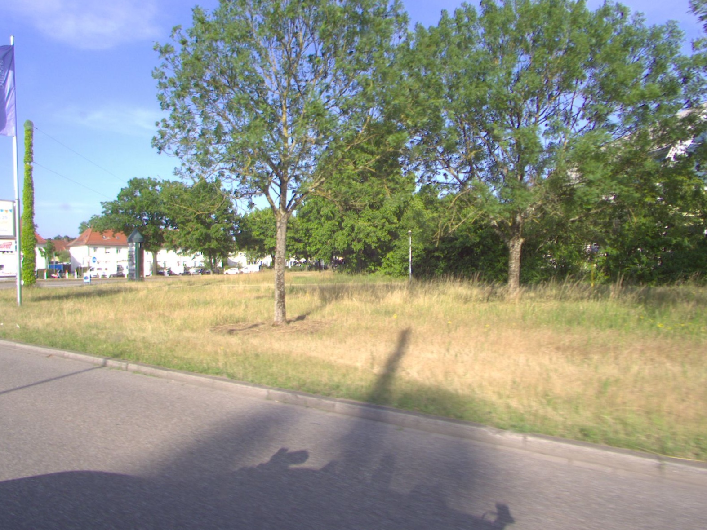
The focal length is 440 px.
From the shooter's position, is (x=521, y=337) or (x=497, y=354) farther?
(x=521, y=337)

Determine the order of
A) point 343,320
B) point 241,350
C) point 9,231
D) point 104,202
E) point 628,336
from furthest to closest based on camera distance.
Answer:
point 104,202, point 9,231, point 343,320, point 628,336, point 241,350

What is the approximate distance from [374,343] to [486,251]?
20869mm

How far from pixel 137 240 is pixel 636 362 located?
43.8 metres

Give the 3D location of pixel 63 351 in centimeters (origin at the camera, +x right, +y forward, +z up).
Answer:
(-546, 808, -156)

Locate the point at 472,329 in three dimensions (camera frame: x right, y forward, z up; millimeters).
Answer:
(2770, 10371, -1437)

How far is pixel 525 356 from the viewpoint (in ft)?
24.6

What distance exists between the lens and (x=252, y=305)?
57.4 feet

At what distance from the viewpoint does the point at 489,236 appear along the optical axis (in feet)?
91.7

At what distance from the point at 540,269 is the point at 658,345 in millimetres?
20636

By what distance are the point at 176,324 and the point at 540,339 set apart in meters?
9.31

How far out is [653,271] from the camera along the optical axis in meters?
24.8

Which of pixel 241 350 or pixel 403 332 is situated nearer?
pixel 241 350

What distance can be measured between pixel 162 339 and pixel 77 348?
5.23 ft

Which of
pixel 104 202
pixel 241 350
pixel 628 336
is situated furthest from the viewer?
pixel 104 202

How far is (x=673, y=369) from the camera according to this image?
6.64 m

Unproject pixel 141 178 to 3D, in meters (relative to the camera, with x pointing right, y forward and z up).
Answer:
(-30.56, 62.74, 12.00)

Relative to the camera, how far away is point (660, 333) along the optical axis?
8.68 metres

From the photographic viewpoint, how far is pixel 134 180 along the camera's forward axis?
59.2 m

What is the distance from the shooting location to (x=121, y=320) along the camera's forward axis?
13297 millimetres

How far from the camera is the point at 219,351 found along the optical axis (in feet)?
26.0

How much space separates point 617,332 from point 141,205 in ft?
206

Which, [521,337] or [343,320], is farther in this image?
[343,320]
